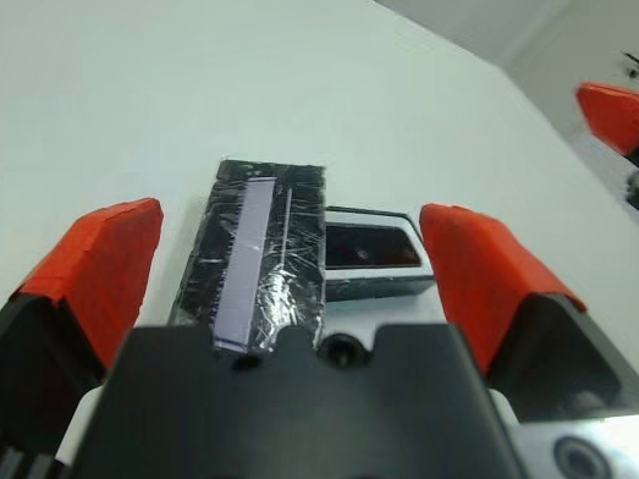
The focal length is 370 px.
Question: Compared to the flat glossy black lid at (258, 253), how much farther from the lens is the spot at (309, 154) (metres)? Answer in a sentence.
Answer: Relative to the flat glossy black lid at (258, 253), the spot at (309, 154) is further back by 0.142 m.

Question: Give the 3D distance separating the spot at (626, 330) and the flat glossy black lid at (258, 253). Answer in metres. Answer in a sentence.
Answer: The actual distance between the spot at (626, 330) and the flat glossy black lid at (258, 253) is close to 0.489 m.

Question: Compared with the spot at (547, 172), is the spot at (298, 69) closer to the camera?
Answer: Yes

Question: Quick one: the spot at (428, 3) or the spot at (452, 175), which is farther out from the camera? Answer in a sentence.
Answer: Comparing how far the spot at (452, 175) and the spot at (428, 3) are from the camera, the farther is the spot at (428, 3).

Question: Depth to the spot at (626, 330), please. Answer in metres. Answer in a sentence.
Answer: The spot at (626, 330) has a depth from the camera of 0.444 m.

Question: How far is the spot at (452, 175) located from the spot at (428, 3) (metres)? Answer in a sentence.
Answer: The Euclidean distance from the spot at (452, 175) to the spot at (428, 3) measures 2.747 m.

